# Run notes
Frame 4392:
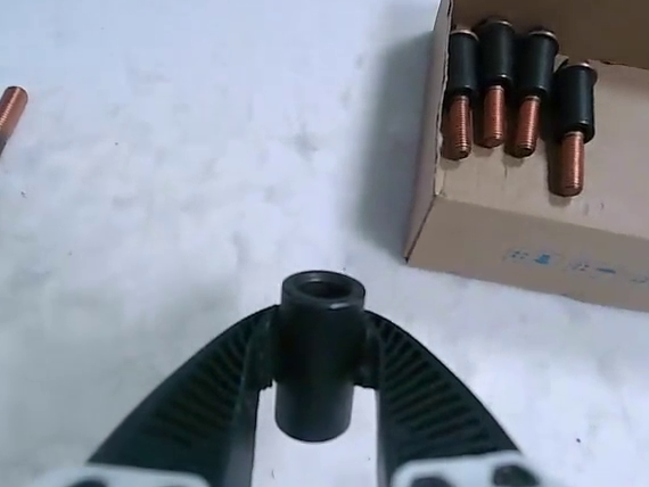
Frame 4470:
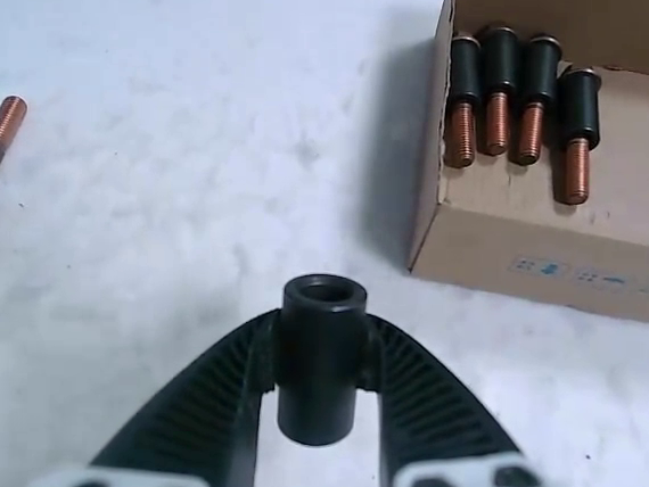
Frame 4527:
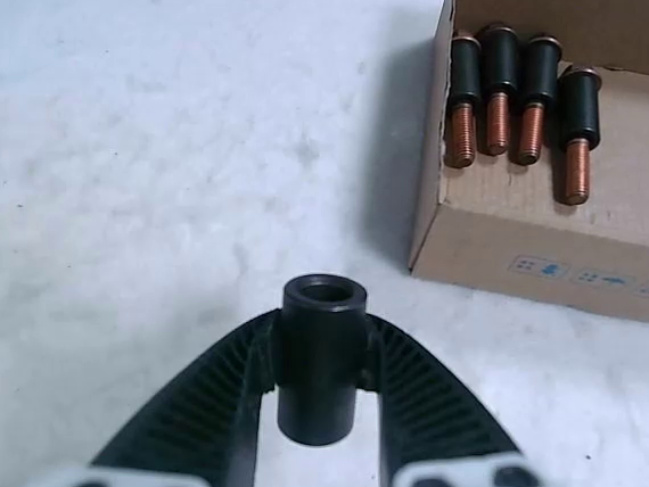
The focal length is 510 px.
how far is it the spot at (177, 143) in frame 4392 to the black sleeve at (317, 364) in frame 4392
Looks like 15.8 cm.
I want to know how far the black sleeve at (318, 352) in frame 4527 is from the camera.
The black sleeve at (318, 352) in frame 4527 sits about 11.9 cm away.
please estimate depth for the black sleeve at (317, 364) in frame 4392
12.0 cm from the camera.
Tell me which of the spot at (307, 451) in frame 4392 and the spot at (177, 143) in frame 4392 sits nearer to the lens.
Pretty sure it's the spot at (307, 451) in frame 4392.
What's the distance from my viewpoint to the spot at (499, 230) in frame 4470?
Roughly 16.2 cm.
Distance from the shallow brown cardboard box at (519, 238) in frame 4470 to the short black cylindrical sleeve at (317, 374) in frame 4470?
They're about 8.3 cm apart.
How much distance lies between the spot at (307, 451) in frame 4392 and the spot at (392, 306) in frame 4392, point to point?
~6.2 cm
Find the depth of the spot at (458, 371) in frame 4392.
It's about 18.9 cm away.
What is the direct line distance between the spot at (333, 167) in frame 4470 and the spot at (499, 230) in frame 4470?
I get 9.5 cm.
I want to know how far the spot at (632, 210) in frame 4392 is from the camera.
22.3 cm or so.
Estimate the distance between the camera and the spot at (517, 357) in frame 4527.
18.9 cm from the camera.
